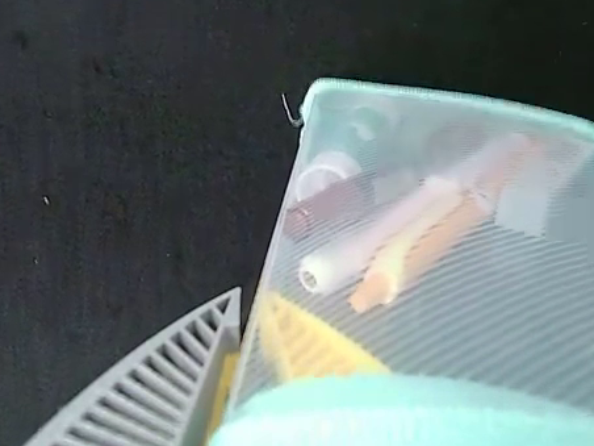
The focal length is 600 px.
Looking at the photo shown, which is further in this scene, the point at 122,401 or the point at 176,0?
the point at 176,0

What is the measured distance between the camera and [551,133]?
8.67 inches

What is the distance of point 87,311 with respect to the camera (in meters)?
0.256

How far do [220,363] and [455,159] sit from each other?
143 millimetres

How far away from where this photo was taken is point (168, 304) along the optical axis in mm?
256

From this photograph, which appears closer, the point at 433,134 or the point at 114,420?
the point at 114,420

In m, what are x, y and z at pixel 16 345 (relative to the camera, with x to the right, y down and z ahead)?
(-0.122, 0.053, 0.259)

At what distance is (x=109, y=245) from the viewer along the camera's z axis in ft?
0.821

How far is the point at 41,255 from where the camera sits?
0.251 m

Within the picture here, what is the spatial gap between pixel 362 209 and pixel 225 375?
12.5 centimetres

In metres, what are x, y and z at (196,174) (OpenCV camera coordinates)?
(-0.041, -0.020, 0.245)

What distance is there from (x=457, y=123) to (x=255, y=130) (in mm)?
78

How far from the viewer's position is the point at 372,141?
22.7 cm

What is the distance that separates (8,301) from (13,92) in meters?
0.089

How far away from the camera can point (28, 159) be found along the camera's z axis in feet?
0.797

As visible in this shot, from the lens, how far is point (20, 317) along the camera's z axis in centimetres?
25.6

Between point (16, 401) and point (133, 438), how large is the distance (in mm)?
209

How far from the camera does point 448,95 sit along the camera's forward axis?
8.74 inches

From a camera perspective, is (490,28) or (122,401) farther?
(490,28)

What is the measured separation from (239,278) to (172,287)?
0.029 metres

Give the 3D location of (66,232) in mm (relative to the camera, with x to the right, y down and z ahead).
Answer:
(-97, 4, 249)
